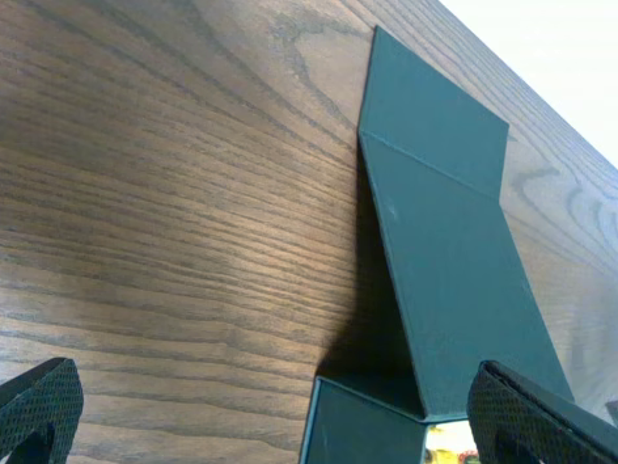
From where the camera sits, does the surface at column 123, row 334 lie nearer than the surface at column 461, row 157? Yes.
the camera and the surface at column 101, row 118 more than 8 cm apart? Yes.
Order the surface at column 437, row 408 and the surface at column 360, row 41 by distance to the camera: which is closest? The surface at column 437, row 408, it seems.
Tell me how far into the scene the surface at column 64, row 307 sits, measured from the camera. Give it in centimetres. A rough figure will do. Close to 18 cm.
